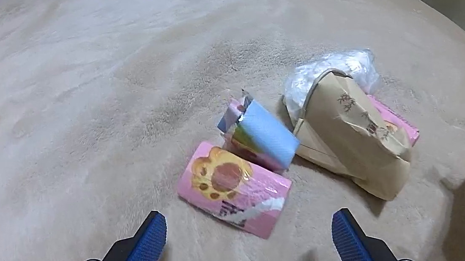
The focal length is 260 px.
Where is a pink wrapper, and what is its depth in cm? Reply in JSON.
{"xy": [236, 191], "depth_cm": 14.4}
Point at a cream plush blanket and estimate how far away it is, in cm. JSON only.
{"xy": [62, 122], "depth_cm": 16.6}
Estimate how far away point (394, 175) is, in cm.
14.4
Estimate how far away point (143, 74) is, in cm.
19.3
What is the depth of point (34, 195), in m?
0.126
